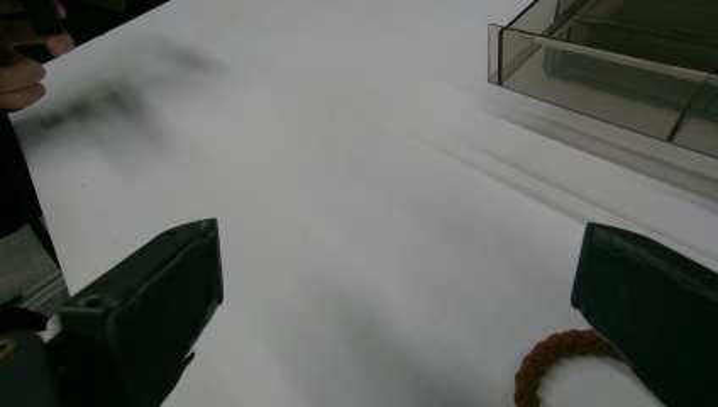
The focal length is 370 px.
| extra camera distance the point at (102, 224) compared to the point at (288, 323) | 7.6 cm. |
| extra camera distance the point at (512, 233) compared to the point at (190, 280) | 9.5 cm. |
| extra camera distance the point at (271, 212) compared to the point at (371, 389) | 7.0 cm. |
